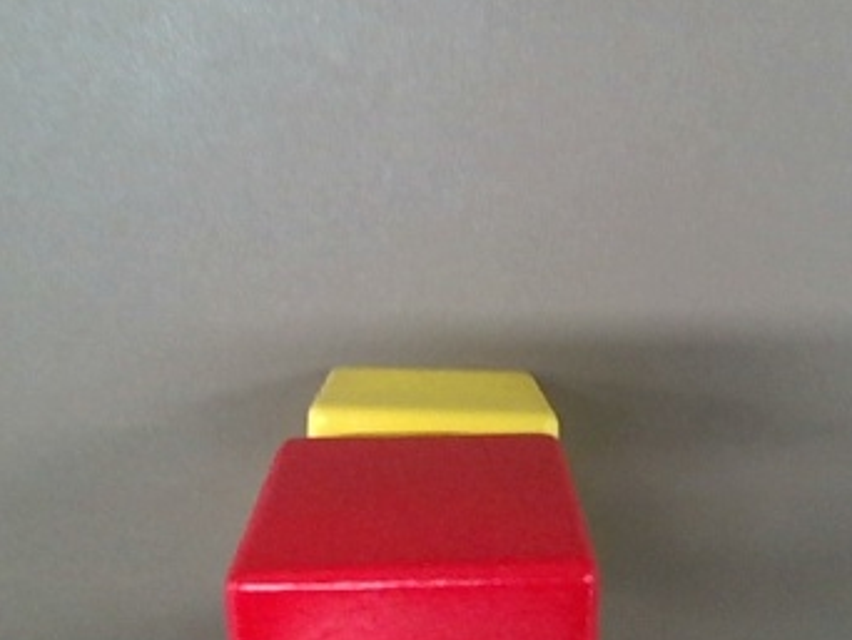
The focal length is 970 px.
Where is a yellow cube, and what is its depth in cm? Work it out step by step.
Location: (362, 399)
Edge pixels: (312, 402), (546, 402)
Apparent size = 546 − 312 = 234 px
True size ≈ 5.1 cm
Depth = focal length × true size / apparent size = 970 × 5.1 / 234 = 21.1 cm
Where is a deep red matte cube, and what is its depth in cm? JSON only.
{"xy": [412, 581], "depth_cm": 12.7}
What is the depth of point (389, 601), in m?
0.127
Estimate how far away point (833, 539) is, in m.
0.250
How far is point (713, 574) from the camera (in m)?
0.250
